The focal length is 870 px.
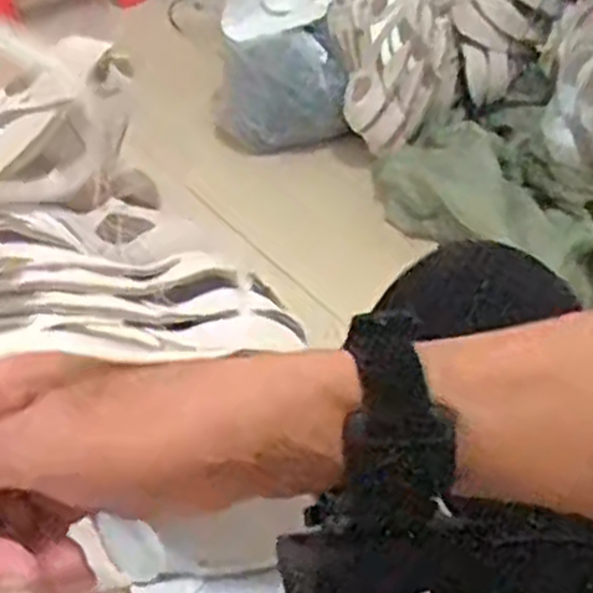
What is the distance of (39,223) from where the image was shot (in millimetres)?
623

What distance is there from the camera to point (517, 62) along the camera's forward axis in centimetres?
148.4

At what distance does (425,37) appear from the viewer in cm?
142.0

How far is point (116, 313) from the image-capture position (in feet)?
1.635

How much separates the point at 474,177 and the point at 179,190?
0.478 metres

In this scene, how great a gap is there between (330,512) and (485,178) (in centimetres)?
109.0

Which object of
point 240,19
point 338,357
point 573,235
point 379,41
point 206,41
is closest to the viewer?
point 338,357

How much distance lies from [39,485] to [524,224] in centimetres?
112.3

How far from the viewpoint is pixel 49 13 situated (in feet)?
7.074

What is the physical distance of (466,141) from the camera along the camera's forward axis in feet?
4.562

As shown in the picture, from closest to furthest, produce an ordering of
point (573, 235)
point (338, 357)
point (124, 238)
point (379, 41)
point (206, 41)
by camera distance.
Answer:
point (338, 357) → point (124, 238) → point (573, 235) → point (379, 41) → point (206, 41)

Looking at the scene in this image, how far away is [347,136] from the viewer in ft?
4.822

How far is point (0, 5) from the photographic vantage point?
6.908 feet

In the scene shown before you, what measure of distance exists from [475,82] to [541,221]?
0.334 m

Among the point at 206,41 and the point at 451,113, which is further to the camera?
the point at 206,41

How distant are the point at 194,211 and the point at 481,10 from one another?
584mm

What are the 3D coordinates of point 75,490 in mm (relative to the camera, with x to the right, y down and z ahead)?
(-65, 57, 253)

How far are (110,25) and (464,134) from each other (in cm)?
113.5

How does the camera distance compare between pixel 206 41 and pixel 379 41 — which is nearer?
pixel 379 41

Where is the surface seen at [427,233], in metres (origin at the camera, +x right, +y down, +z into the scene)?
(0.192, -0.094, 1.285)

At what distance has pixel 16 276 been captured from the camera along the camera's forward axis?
0.533 metres

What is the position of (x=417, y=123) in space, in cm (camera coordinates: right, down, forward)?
(19.9, -28.6, 144.2)
